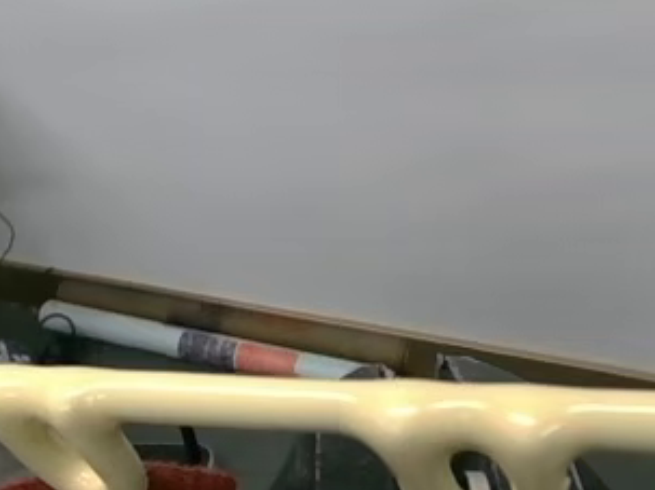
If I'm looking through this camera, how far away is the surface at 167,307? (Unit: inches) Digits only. 49.5
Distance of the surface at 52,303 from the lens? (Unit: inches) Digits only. 50.6
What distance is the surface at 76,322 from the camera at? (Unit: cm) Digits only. 124.9
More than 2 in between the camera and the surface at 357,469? yes
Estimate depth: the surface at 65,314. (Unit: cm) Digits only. 125.9
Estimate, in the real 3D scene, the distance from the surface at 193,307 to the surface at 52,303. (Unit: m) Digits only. 0.228
